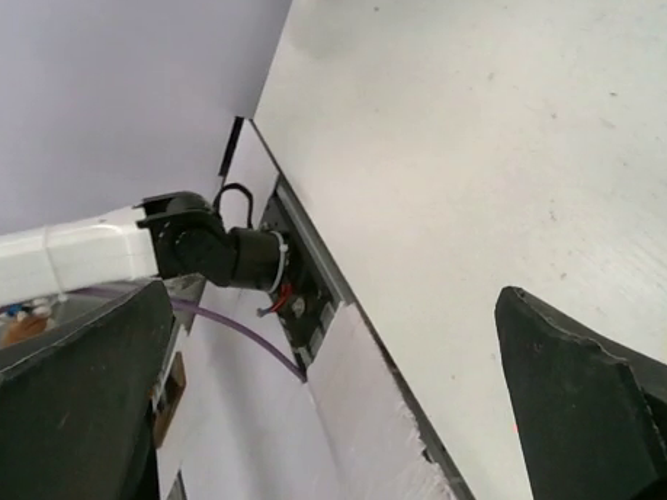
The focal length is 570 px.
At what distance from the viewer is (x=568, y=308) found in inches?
11.08

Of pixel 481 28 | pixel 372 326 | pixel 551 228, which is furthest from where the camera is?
pixel 372 326

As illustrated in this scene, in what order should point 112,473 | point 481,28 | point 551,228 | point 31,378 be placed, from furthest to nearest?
1. point 481,28
2. point 551,228
3. point 112,473
4. point 31,378

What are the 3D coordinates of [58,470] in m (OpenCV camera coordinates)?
(-0.046, 0.037, 0.098)

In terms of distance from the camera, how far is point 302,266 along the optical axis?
1.877 feet

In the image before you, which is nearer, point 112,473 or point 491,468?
point 112,473

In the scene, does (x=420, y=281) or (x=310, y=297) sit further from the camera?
(x=310, y=297)

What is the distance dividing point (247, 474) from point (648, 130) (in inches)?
21.72

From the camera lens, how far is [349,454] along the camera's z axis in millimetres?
452

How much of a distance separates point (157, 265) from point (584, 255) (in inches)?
15.01

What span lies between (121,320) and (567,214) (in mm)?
239

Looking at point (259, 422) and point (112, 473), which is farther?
point (259, 422)

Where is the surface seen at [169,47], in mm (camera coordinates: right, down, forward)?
(-220, -272, 761)

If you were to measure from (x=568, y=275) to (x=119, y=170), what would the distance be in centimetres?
70.7

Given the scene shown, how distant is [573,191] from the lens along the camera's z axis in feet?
0.94

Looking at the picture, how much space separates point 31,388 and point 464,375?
0.29 m

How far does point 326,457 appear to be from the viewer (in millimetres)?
486

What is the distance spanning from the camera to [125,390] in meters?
0.12

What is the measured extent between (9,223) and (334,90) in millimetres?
538

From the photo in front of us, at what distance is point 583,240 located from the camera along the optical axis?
0.914 feet

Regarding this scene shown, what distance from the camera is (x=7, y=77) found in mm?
721

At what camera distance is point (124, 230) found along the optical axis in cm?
51.2

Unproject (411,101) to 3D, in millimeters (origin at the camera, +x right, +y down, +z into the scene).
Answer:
(62, -117, 440)
